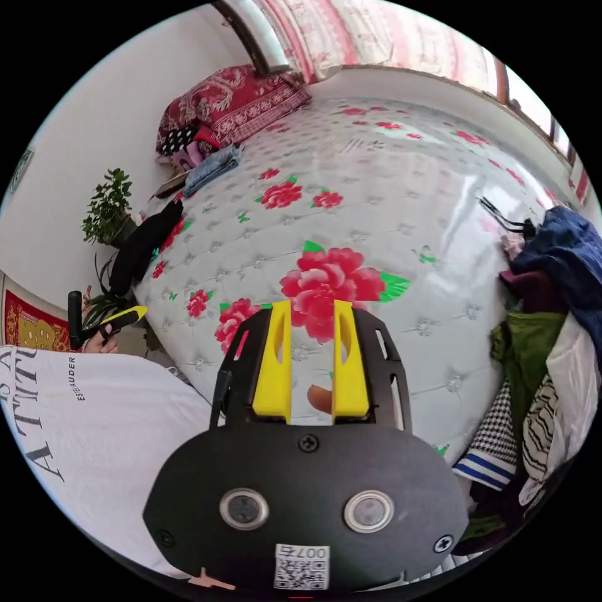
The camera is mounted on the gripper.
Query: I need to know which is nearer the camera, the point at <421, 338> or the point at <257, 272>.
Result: point at <421, 338>
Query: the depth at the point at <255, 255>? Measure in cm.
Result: 49
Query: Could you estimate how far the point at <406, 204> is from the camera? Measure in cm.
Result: 43
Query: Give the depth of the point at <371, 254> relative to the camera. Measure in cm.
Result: 40
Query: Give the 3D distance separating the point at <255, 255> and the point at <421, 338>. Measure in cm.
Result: 47
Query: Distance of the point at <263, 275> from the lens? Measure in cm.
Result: 45
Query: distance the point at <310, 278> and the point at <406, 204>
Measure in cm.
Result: 38
